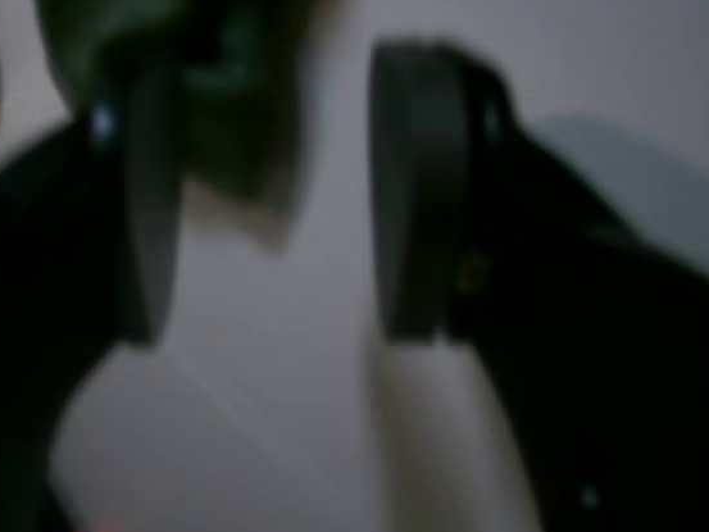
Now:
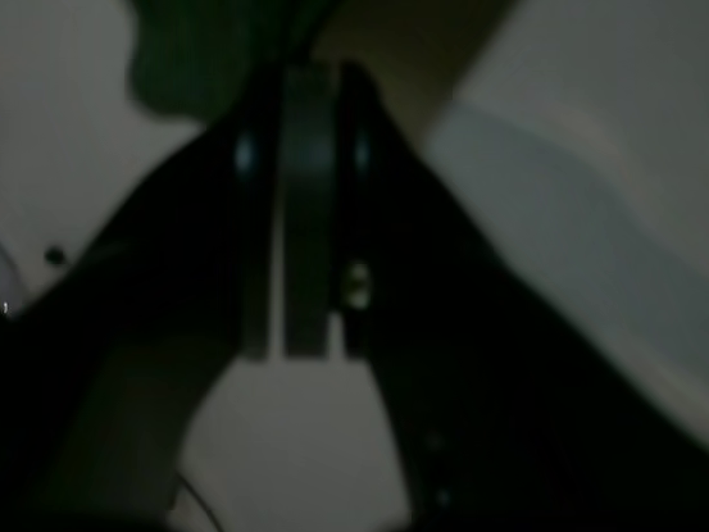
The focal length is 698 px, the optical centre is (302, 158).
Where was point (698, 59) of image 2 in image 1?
out of view
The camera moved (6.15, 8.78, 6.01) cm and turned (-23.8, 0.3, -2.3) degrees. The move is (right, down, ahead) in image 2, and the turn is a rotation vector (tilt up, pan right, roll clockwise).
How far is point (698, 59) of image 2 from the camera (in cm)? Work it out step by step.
Same point in image 1: out of view, so can't triangulate
Estimated depth ≈ 8.8 cm
